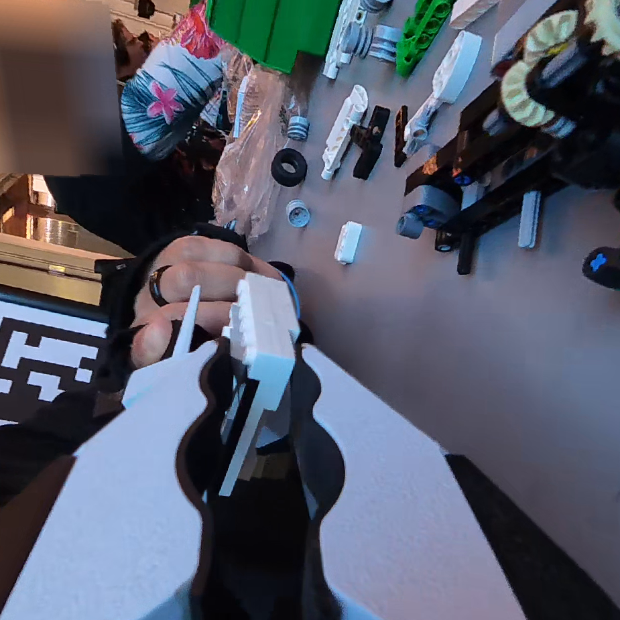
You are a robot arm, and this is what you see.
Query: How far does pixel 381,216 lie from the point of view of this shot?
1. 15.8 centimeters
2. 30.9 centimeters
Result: 2. 30.9 centimeters
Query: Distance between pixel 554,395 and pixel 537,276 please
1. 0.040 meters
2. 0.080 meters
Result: 1. 0.040 meters
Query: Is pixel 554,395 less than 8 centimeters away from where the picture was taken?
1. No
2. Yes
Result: 1. No
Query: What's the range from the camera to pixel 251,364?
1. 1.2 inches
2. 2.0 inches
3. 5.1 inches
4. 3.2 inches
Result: 3. 5.1 inches
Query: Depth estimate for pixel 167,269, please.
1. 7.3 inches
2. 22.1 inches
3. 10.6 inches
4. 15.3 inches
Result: 3. 10.6 inches
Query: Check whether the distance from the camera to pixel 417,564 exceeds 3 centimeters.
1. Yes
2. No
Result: 1. Yes
